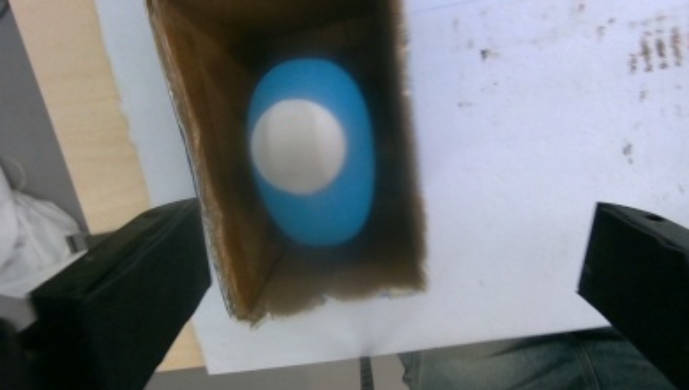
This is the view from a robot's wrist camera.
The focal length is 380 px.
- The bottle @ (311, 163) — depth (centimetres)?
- ~13.9cm
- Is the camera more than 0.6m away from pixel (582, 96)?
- Nope
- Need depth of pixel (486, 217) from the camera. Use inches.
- ~13.0in
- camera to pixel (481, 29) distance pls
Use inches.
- ~11.8in
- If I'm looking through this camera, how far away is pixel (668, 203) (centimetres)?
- ~31.7cm
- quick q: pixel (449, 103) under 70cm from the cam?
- Yep
